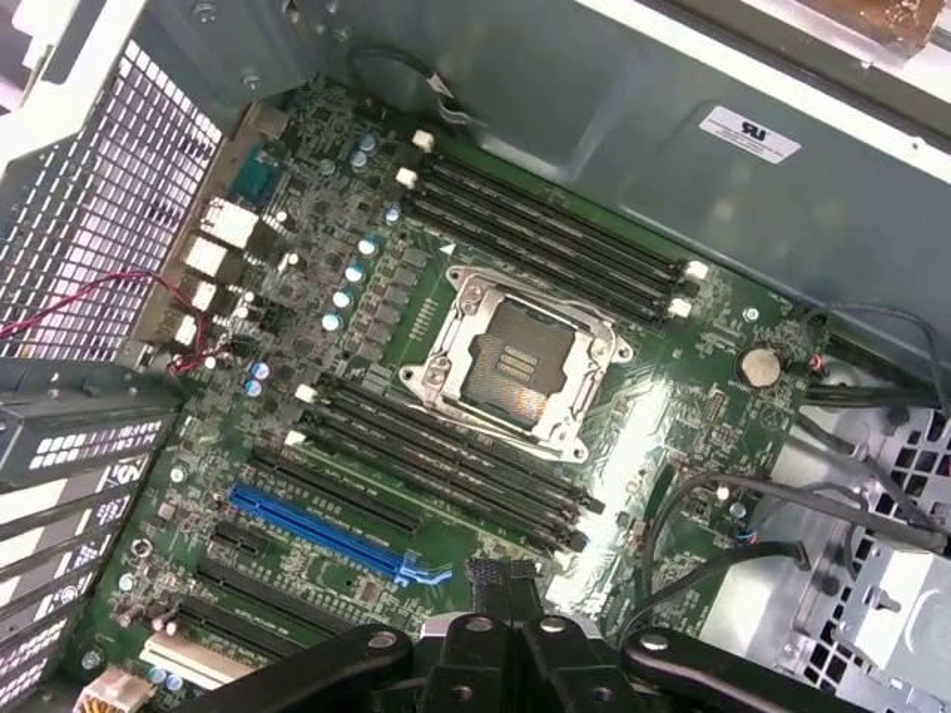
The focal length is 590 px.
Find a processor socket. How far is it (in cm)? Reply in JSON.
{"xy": [520, 357], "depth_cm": 29.8}
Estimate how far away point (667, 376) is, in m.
0.302
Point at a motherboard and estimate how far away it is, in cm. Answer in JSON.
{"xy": [477, 367], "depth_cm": 29.7}
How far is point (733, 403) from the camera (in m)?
0.303
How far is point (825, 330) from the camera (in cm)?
30.4
